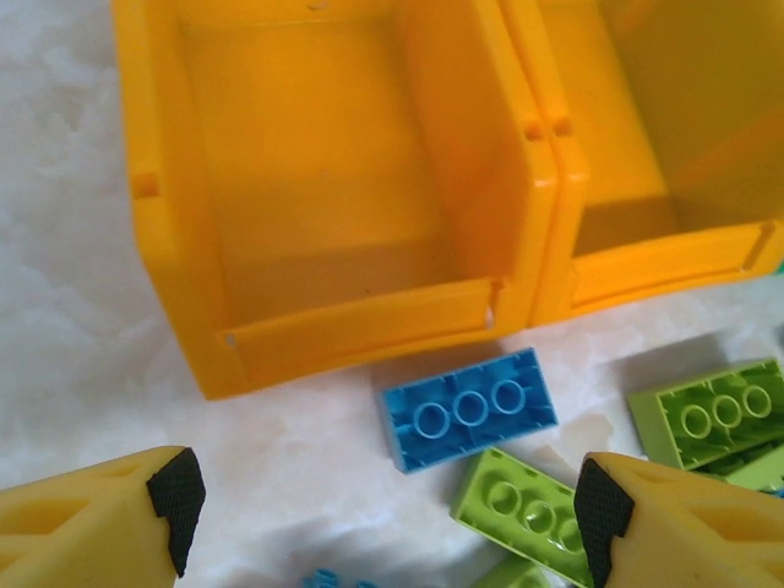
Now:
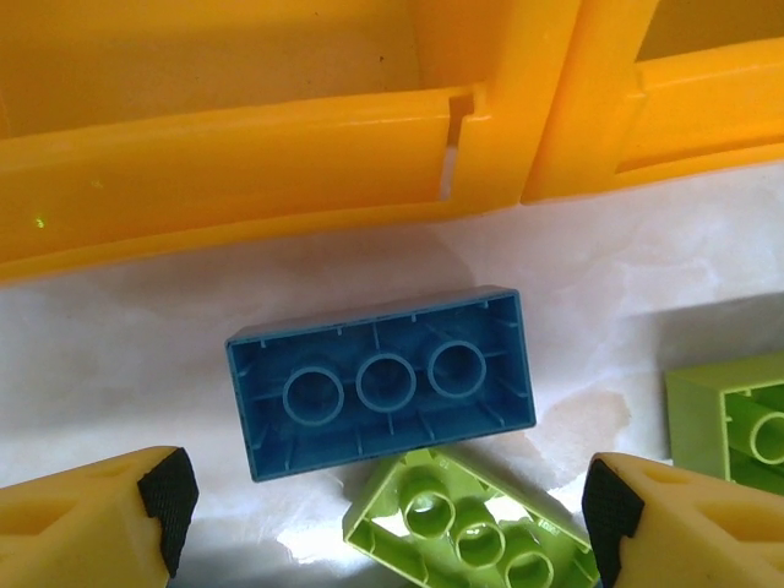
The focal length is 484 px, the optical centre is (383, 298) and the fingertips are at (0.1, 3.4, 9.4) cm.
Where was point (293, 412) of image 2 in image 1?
[421, 431]
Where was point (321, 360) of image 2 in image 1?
[433, 399]
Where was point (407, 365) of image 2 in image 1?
[481, 396]
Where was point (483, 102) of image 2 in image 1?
[507, 283]
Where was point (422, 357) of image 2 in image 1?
[488, 392]
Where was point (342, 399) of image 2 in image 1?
[448, 420]
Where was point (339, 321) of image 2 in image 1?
[441, 375]
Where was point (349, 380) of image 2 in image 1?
[449, 410]
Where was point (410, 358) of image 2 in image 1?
[482, 392]
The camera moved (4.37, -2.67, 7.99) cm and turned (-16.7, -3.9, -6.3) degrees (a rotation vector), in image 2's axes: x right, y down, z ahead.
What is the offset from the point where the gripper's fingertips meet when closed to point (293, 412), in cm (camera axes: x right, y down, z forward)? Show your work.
Match in image 1: (421, 431)
Lens distortion: small
Without the rotation = (421, 431) rotated by (16.7, 3.9, 6.3) degrees = (446, 292)
Shift in x = 446 - 293 = 153 px
Pixels from centre = 446 - 383 = 63 px
Depth = (focal length * move right - pixels from centre * move ahead) / shift = (484 * 4.37 - 63 * 7.99) / 153 = (2115.08 - 503.37) / 153 = 1611.71 / 153 = 10.5 cm
Right of the camera = (x - centre x) * depth / focal length = (293 - 383) * 10.5 / 484 = -2.0 cm
Down from the camera = (y - centre y) * depth / focal length = (412 - 298) * 10.5 / 484 = 2.5 cm
Offset = (right, down, depth) - fingertips = (-2.0, 2.5, 10.5) - (0.1, 3.4, 9.4) = (-2.1, -0.9, 1.1) cm
Between the fingers? maybe
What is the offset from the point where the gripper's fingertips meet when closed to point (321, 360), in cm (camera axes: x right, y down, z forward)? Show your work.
Match in image 1: (433, 399)
Lens distortion: small
Without the rotation = (433, 399) rotated by (16.7, 3.9, 6.3) degrees = (462, 264)
Shift in x = 462 - 321 = 141 px
Pixels from centre = 462 - 383 = 79 px
Depth = (focal length * move right - pixels from centre * move ahead) / shift = (484 * 4.37 - 79 * 7.99) / 141 = (2115.08 - 631.21) / 141 = 1483.87 / 141 = 10.5 cm
Right of the camera = (x - centre x) * depth / focal length = (321 - 383) * 10.5 / 484 = -1.3 cm
Down from the camera = (y - centre y) * depth / focal length = (360 - 298) * 10.5 / 484 = 1.3 cm
Offset = (right, down, depth) - fingertips = (-1.3, 1.3, 10.5) - (0.1, 3.4, 9.4) = (-1.4, -2.1, 1.1) cm
Between the fingers? no
